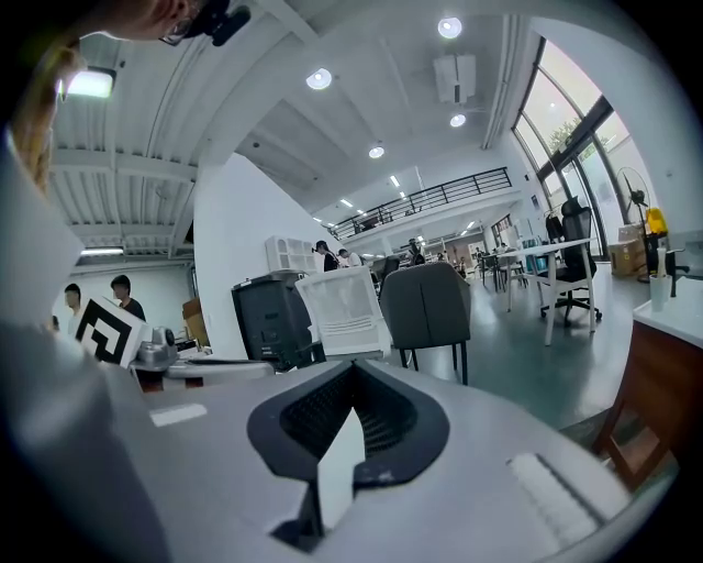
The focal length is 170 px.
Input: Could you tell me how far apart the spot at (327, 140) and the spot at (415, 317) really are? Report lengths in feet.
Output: 17.6 ft
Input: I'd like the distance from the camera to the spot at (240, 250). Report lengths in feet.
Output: 6.6 ft
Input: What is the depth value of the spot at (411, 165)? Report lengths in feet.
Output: 14.9 ft
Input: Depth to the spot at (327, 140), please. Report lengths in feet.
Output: 12.9 ft
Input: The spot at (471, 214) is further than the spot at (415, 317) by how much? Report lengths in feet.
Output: 11.2 ft
